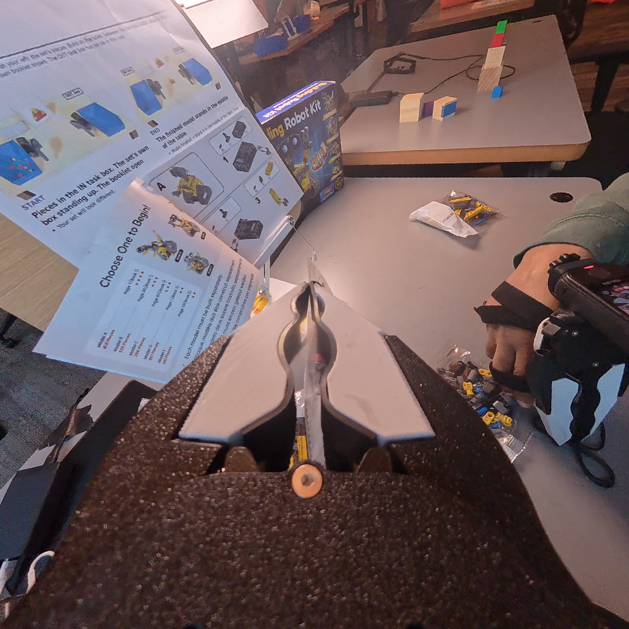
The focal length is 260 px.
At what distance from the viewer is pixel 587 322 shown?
0.21 metres

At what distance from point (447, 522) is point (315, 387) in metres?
0.09

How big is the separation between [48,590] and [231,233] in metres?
0.31

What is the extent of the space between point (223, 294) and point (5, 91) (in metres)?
0.21

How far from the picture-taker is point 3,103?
7.70 inches

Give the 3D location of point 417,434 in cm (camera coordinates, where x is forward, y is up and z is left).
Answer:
(6.5, -3.0, -2.5)

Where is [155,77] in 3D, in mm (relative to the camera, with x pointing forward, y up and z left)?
(268, 241, 162)

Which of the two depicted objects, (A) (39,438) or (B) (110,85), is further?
(A) (39,438)

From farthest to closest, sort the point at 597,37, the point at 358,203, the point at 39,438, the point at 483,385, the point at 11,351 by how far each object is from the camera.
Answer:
the point at 597,37
the point at 11,351
the point at 39,438
the point at 358,203
the point at 483,385

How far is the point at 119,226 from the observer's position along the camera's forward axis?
0.20m

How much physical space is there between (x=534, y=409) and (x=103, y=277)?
45.3 centimetres

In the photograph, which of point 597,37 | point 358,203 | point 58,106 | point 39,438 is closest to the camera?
point 58,106

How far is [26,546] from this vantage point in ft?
1.03

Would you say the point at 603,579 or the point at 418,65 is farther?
the point at 418,65

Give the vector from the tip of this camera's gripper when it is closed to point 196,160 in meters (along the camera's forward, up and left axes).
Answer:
(0.138, 0.156, 0.130)

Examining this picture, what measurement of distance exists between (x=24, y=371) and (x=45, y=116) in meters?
2.06

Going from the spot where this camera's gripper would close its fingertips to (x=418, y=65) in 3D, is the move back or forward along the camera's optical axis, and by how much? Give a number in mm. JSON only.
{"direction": "forward", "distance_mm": 902}

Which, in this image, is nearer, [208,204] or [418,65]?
[208,204]

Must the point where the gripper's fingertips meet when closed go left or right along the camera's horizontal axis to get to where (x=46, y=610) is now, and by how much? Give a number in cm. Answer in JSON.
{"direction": "left", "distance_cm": 4.1}

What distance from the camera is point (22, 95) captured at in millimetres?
203

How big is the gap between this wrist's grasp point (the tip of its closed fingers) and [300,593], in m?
0.13

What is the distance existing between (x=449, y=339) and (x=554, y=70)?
953 millimetres

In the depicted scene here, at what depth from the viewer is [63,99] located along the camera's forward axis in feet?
0.72

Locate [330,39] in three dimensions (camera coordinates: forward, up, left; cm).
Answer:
(333.3, 347.8, -19.7)

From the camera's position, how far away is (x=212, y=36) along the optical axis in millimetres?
493

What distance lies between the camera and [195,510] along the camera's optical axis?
0.157 feet

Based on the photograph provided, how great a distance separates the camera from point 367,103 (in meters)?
0.89
